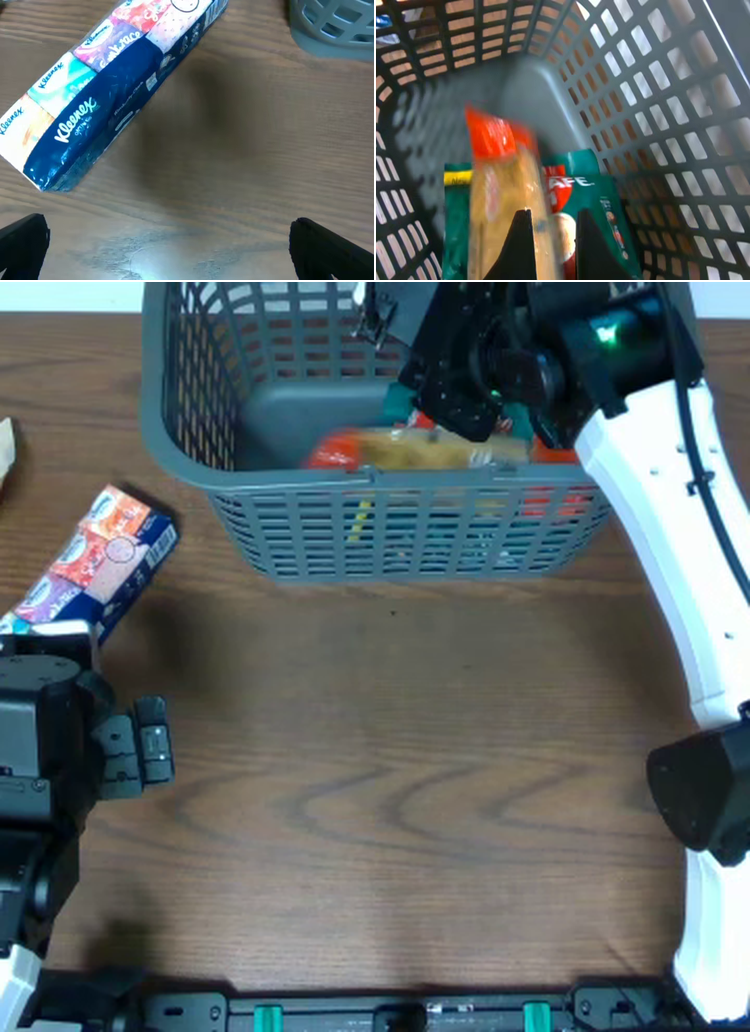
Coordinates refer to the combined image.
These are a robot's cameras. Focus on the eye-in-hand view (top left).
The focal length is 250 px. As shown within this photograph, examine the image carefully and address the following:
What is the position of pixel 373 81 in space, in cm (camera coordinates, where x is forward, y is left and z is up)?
(29.0, -20.3, 6.4)

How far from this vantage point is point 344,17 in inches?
8.66

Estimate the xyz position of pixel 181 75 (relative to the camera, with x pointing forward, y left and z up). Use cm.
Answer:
(28.2, 0.6, 7.1)

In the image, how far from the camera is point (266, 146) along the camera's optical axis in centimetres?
26.7

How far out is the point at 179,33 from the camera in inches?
9.27

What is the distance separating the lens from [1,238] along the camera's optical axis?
0.222 ft

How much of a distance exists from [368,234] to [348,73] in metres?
0.168

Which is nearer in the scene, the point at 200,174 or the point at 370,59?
the point at 200,174

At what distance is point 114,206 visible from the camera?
24.6cm

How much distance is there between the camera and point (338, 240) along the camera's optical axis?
0.250ft

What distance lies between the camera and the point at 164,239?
0.241m

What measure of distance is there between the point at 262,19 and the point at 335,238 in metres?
0.286

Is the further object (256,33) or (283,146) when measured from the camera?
(256,33)

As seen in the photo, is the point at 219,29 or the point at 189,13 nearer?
the point at 189,13

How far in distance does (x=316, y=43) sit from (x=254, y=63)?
0.064m

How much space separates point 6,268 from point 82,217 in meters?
0.182

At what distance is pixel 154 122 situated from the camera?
268 mm
